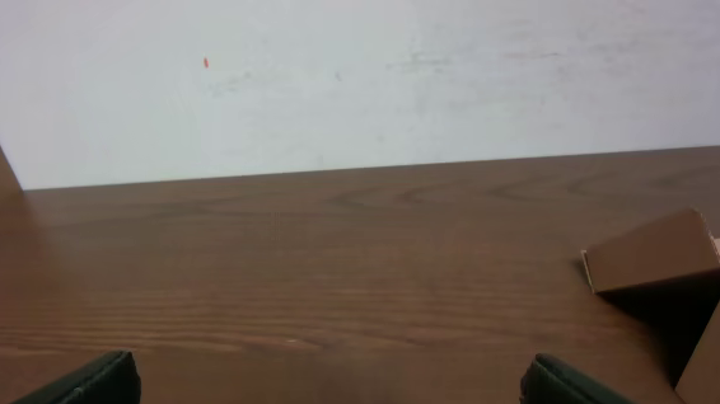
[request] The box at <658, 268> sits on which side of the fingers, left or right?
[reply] Right
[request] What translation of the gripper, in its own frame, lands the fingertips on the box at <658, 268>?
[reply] Right by 8.5 in, down by 2.7 in and forward by 6.2 in
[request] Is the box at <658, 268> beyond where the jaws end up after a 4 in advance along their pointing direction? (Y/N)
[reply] Y
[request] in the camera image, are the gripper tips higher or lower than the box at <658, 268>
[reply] Lower
